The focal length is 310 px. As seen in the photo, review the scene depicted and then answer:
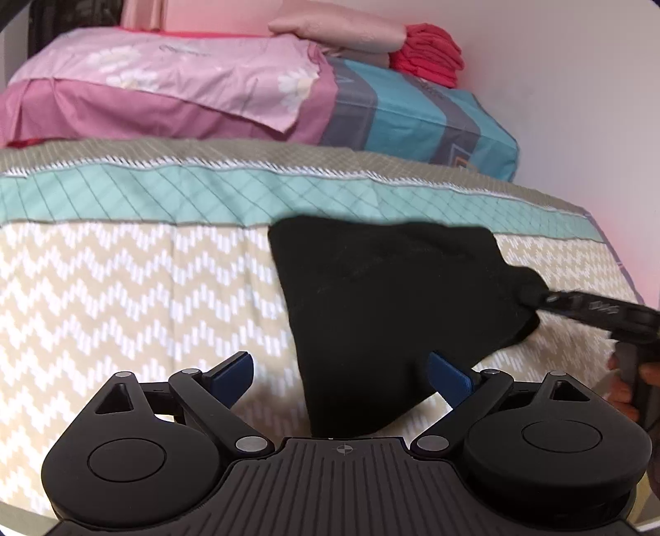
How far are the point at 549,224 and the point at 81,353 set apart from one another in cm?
73.4

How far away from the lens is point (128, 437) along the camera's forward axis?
5.2 centimetres

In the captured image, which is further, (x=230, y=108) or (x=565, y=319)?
(x=230, y=108)

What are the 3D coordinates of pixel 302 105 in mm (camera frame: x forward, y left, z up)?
(703, 101, 453)

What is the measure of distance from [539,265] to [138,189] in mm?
561

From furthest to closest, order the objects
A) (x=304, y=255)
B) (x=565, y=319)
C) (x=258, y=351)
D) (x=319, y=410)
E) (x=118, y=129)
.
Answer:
(x=118, y=129), (x=565, y=319), (x=304, y=255), (x=258, y=351), (x=319, y=410)

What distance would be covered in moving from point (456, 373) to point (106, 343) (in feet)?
0.78

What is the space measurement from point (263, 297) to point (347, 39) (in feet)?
3.32

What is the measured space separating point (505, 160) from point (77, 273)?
127.1cm

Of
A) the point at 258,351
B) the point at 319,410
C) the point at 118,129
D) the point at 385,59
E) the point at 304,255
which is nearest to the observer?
the point at 319,410

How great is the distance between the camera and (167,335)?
20.7 cm

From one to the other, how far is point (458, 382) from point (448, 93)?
4.319 feet

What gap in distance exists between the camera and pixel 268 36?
797 mm

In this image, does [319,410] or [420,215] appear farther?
[420,215]

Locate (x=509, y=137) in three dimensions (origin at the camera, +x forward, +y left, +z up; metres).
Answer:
(1.011, -0.684, 0.578)

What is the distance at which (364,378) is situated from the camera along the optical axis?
213mm

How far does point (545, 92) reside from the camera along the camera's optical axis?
82.9cm

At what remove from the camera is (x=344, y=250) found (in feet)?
0.93

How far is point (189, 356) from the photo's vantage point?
20.5cm

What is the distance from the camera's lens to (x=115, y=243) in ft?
0.77

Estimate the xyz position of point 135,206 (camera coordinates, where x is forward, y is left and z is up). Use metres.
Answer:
(0.256, 0.209, 0.074)

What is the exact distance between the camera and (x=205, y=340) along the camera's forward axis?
217 mm

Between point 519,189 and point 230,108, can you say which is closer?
point 519,189
